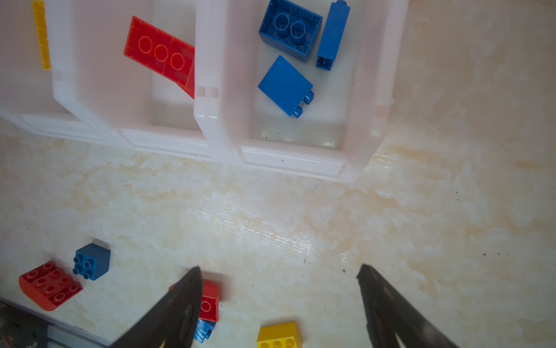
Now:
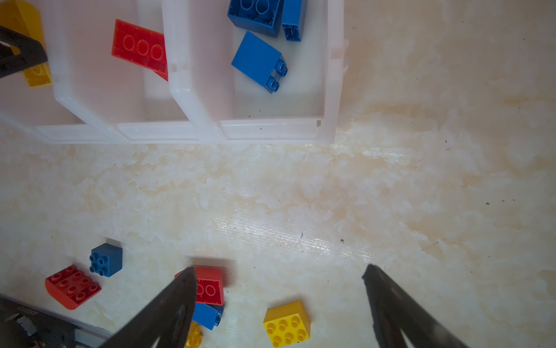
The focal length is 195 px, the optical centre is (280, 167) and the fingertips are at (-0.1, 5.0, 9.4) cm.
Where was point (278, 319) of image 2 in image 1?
[272, 340]
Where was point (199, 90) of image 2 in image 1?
[224, 117]
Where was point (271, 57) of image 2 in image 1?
[301, 88]
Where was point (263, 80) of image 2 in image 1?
[290, 109]
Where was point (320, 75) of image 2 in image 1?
[345, 108]
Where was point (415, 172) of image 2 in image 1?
[423, 216]
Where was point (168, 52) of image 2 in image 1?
[197, 72]
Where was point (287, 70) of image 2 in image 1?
[313, 98]
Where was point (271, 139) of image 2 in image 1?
[291, 170]
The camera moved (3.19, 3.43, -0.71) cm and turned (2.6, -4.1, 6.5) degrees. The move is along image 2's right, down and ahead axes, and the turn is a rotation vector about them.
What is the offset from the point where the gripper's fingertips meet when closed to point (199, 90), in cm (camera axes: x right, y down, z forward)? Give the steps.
Match in image 1: (224, 117)
Lens distortion: small
With the camera's turn undone = (224, 117) rotated by (-2.6, 4.1, -6.5) degrees = (235, 133)
Shift in y = 133 - 90 = 43 px
Pixels from centre = 133 - 167 = -34 px
Depth = (focal length * move down - pixels from centre * move ahead) / shift = (195 * 3.43 - (-34) * (-0.71)) / 43 = (668.85 - 24.14) / 43 = 644.71 / 43 = 15.0 cm
Right of the camera: about -6.3 cm
Down from the camera: about -5.5 cm
Offset = (right, down, depth) - fingertips = (-6.3, -5.5, 15.0) - (-0.1, 5.0, 9.4) = (-6.2, -10.5, 5.6) cm
If I closed now, would that point be between the fingertips? no
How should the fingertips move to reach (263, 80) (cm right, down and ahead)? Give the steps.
Match in image 1: (290, 109)
Lens distortion: small
With the camera's turn undone = (290, 109) rotated by (-2.6, 4.1, -6.5) degrees = (298, 117)
Shift in y = 117 - 80 = 37 px
Pixels from centre = 117 - 167 = -50 px
Depth = (focal length * move down - pixels from centre * move ahead) / shift = (195 * 3.43 - (-50) * (-0.71)) / 37 = (668.85 - 35.5) / 37 = 633.35 / 37 = 17.1 cm
Right of the camera: about -1.4 cm
Down from the camera: about -7.1 cm
Offset = (right, down, depth) - fingertips = (-1.4, -7.1, 17.1) - (-0.1, 5.0, 9.4) = (-1.3, -12.1, 7.7) cm
If I closed now, would that point be between the fingertips? no
